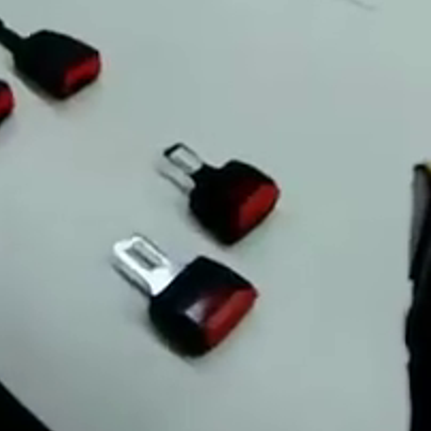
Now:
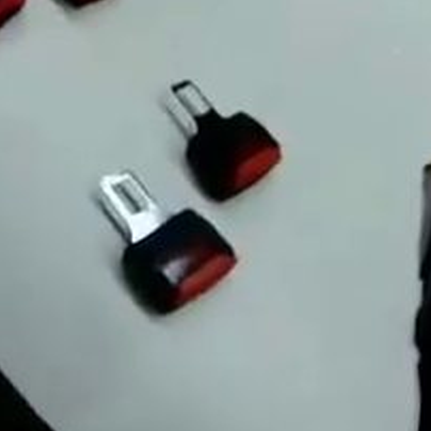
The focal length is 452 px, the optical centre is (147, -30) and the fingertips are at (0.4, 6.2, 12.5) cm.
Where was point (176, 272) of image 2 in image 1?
[199, 313]
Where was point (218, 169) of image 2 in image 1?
[222, 215]
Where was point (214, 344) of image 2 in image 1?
[251, 374]
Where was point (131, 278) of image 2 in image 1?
[160, 329]
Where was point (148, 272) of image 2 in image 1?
[173, 318]
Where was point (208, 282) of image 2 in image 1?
[233, 319]
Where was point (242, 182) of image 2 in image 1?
[247, 222]
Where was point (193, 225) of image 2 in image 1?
[208, 269]
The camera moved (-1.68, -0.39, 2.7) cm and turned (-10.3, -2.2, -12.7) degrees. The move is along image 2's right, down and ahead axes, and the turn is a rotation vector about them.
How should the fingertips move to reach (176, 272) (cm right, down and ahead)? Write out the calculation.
Same point in image 1: (199, 313)
Lens distortion: too large to triangulate
Depth ≈ 19.2 cm
Right of the camera ≈ 1.5 cm
Down from the camera ≈ 15.4 cm
Offset = (right, down, depth) - fingertips = (1.5, 15.4, 19.2) - (0.4, 6.2, 12.5) = (1.1, 9.2, 6.7) cm
Would the fingertips close on that exact spot? no
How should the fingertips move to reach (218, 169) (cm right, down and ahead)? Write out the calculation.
Same point in image 1: (222, 215)
Lens distortion: too large to triangulate
Depth ≈ 25.3 cm
Right of the camera ≈ 4.3 cm
Down from the camera ≈ 12.1 cm
Offset = (right, down, depth) - fingertips = (4.3, 12.1, 25.3) - (0.4, 6.2, 12.5) = (3.9, 5.9, 12.8) cm
Would the fingertips close on that exact spot? no
